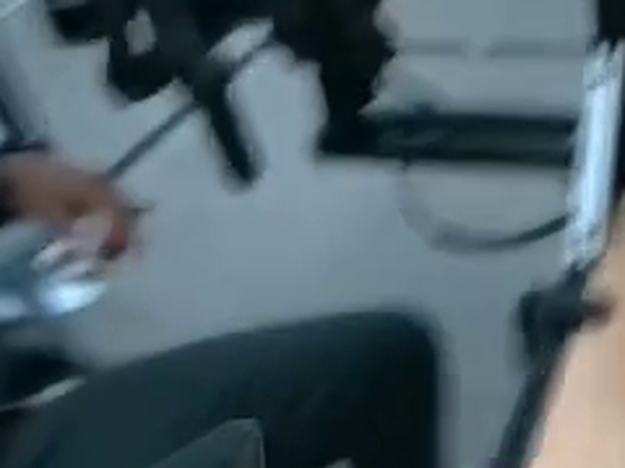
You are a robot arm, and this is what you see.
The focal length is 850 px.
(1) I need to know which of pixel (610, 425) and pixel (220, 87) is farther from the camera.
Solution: pixel (220, 87)
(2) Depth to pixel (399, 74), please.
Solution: roughly 0.755 metres
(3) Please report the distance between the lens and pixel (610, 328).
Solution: roughly 0.503 metres
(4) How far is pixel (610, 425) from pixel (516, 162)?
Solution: roughly 0.296 metres
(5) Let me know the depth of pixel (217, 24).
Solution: roughly 0.603 metres
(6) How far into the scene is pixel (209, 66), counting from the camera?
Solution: roughly 0.608 metres
